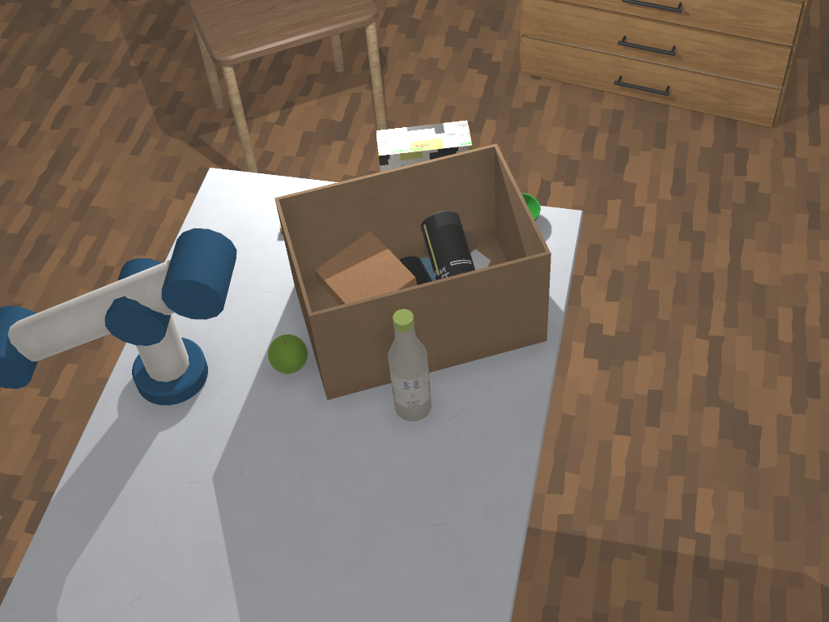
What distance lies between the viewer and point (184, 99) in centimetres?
333.6

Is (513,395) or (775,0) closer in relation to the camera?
(513,395)

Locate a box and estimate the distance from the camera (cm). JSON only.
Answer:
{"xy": [363, 271], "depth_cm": 178.9}

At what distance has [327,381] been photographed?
1.78 m

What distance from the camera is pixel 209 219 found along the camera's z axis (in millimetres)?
2091

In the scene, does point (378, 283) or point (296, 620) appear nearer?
point (296, 620)

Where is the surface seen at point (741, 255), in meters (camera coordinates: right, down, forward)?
(0.830, -0.141, 2.812)

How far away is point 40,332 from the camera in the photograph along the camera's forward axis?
172.9cm

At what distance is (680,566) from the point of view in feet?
7.53

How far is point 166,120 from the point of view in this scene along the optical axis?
10.762 ft

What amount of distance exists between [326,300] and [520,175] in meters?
1.24

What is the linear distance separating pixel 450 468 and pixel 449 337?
8.28 inches

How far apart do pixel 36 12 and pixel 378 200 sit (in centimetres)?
229.8

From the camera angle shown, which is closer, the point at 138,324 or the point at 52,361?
the point at 138,324

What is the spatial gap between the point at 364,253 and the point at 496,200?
27.6 centimetres

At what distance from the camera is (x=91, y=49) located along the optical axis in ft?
11.54

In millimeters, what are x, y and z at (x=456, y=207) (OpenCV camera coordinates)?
(73, -180, 1932)

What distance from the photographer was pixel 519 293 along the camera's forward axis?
5.718 feet
